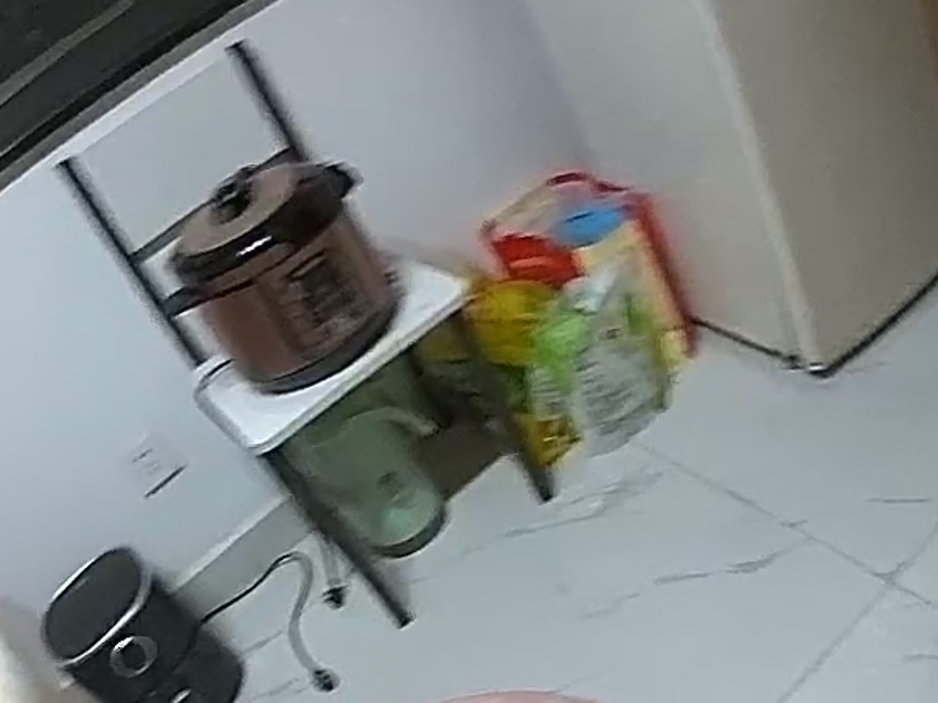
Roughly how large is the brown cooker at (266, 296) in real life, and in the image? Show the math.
Actual size ~ 25.4 cm
Endpoints: (221, 345), (348, 210)
Apparent size = sqrt((348 - 221)**2 + (345 - 210)**2) = 185 px
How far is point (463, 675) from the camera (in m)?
1.42
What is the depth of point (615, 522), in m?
1.52
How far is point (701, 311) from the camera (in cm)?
173.4
